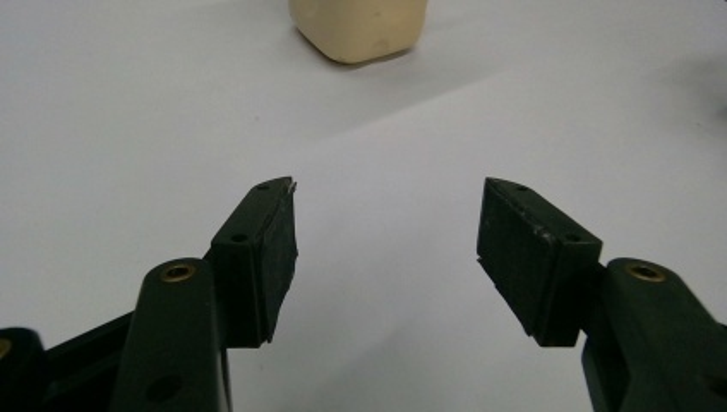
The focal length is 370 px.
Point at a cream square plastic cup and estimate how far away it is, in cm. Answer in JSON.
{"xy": [359, 30], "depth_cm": 23.5}
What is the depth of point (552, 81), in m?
0.28
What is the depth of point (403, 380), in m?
0.14
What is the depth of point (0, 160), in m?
0.18
